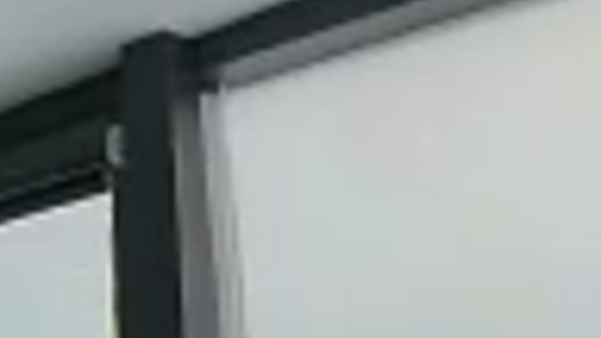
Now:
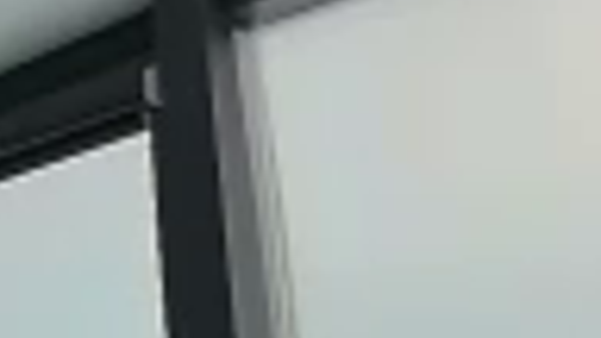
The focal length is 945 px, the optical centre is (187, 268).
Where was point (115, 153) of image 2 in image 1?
[76, 212]
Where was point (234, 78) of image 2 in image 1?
[199, 140]
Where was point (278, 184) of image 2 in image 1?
[239, 248]
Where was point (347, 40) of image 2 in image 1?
[315, 106]
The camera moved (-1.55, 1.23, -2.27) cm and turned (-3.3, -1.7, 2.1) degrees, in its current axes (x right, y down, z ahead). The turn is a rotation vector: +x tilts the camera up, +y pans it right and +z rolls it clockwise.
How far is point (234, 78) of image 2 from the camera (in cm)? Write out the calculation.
In image 1: (199, 140)
Lens distortion: small
Without the rotation = (199, 140) rotated by (3.3, 1.7, -2.1) degrees = (222, 83)
Parallax in x = 222 − 234 = -12 px
Pixels from centre = 222 − 187 = 35 px
Depth = (focal length × move right − pixels from centre × move ahead) / parallax = (945 × (-1.55) − 35 × (-2.27)) / (-12) = (-1464.75 − (-79.45)) / (-12) = -1385.3 / (-12) = 115.4 cm
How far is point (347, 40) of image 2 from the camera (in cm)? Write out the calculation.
In image 1: (315, 106)
Lens distortion: small
Without the rotation = (315, 106) rotated by (3.3, 1.7, -2.1) degrees = (338, 43)
Parallax in x = 338 − 347 = -9 px, too small to triangulate
Depth ≈ 110.4 cm
